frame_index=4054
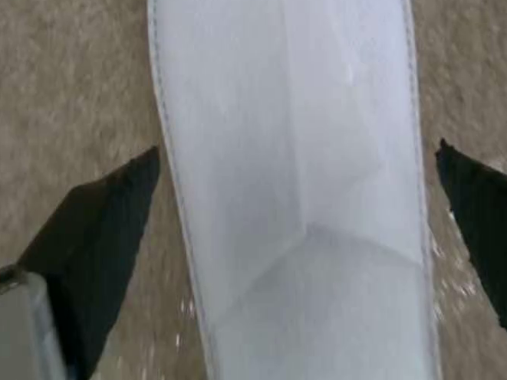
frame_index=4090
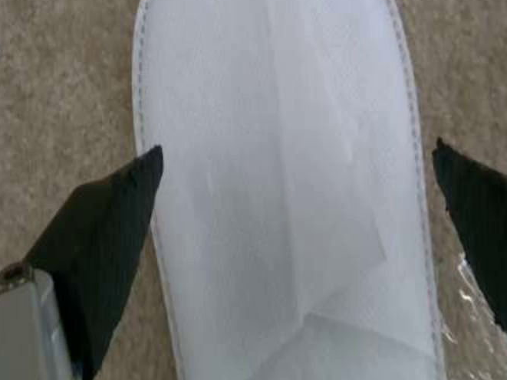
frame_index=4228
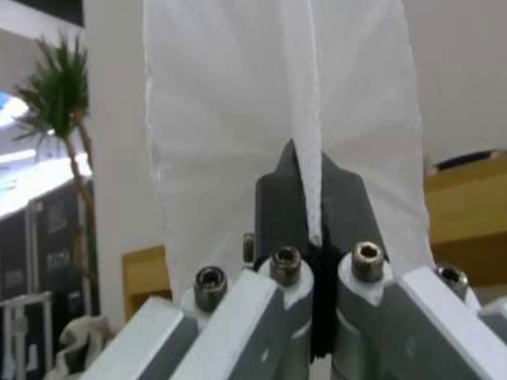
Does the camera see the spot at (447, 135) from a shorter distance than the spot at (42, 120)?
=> Yep
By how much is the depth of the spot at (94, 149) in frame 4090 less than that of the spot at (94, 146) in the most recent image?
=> 225.4 cm
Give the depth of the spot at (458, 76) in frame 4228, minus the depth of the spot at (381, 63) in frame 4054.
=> 95.3 cm
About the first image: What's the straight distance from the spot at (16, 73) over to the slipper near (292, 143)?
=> 14.2 cm
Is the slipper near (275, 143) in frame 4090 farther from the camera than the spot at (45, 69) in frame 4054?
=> Nope
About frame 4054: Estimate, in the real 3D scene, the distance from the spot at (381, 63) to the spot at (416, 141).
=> 3.1 cm
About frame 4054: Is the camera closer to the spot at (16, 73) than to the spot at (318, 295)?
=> Nope
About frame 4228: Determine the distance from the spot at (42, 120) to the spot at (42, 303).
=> 97.7 cm
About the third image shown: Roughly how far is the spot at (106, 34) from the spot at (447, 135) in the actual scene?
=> 202.7 cm
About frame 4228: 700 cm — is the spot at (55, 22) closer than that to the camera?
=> Yep
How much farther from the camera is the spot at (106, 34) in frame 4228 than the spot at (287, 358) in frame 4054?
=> 217.2 cm
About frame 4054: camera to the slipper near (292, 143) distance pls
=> 16.3 cm
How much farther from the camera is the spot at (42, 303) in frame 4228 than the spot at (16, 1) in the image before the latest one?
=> 250.7 cm
